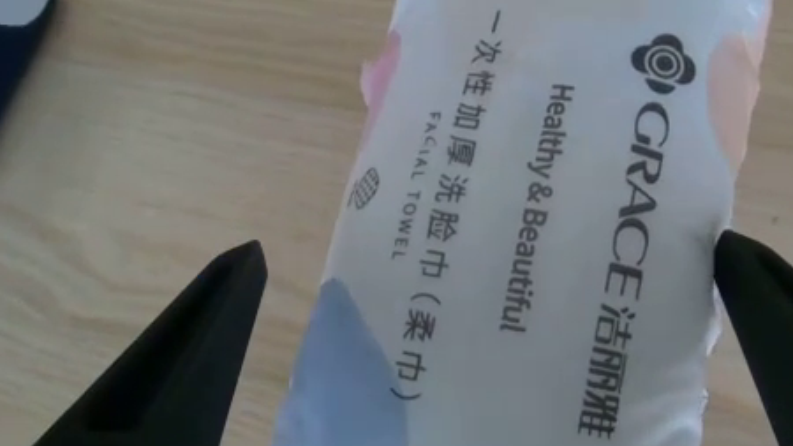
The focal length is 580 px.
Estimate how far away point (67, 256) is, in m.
0.23
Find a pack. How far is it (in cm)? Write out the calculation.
Location: (540, 282)
Endpoints: (332, 238), (717, 298)
Size in the image = sqrt((717 - 332)**2 + (298 - 238)**2) = 390 px
Real size ~ 7.9 cm
Distance = focal length * real size / size in the image = 580 * 7.9 / 390 = 11.7 cm
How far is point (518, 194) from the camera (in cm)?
11.1
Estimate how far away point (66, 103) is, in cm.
25.1
